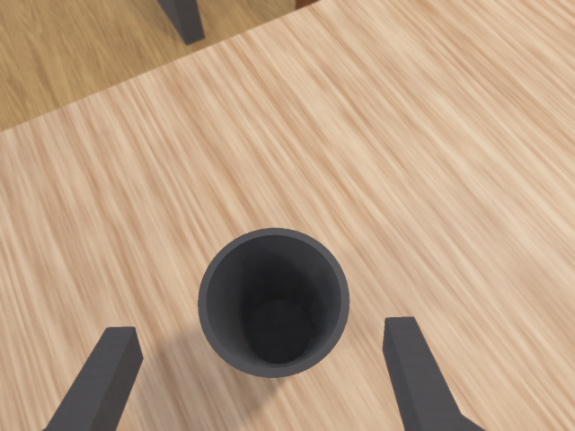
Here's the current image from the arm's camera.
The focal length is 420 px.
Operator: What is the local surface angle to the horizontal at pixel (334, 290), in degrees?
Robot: 83°
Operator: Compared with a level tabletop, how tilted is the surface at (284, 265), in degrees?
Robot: 83°
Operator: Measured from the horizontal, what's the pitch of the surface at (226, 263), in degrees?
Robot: 83°
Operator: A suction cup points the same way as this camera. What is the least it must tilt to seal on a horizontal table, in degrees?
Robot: 26°
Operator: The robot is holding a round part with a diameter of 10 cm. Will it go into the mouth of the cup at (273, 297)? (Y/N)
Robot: N
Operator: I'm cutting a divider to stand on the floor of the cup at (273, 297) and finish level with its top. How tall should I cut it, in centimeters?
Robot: 8 cm
